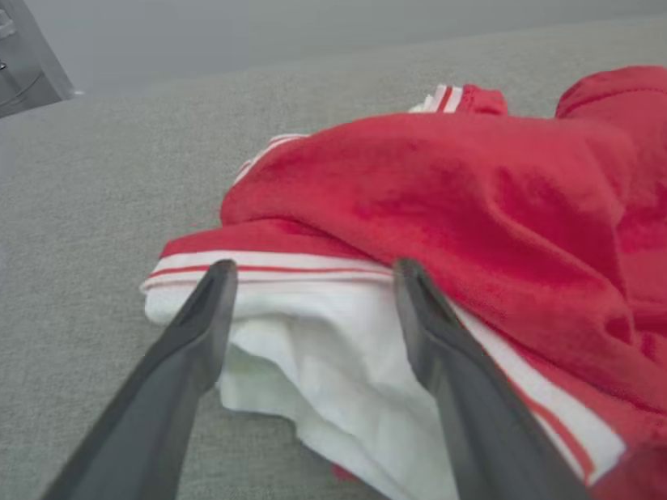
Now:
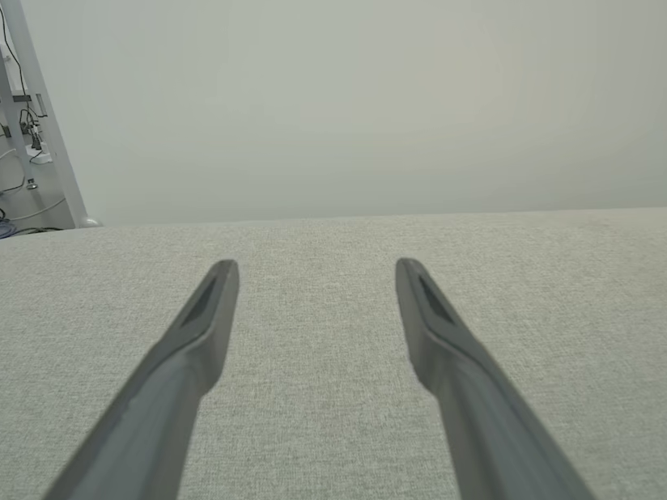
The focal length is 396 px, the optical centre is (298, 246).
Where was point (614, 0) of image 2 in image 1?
out of view
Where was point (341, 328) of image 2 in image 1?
hidden
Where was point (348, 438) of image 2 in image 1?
hidden
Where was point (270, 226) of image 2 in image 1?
[321, 63]
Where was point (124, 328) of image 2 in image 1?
[172, 219]
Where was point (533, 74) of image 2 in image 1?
out of view
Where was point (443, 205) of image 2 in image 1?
[507, 22]
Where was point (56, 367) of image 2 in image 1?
[100, 282]
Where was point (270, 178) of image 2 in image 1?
[290, 6]
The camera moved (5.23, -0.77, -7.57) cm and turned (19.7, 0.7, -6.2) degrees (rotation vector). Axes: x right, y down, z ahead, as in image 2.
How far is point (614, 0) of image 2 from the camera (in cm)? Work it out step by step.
Same point in image 1: out of view, so can't triangulate
Estimated depth ≈ 52.0 cm
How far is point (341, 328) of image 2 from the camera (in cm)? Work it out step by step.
Same point in image 1: hidden, so can't triangulate
Estimated depth ≈ 27.2 cm
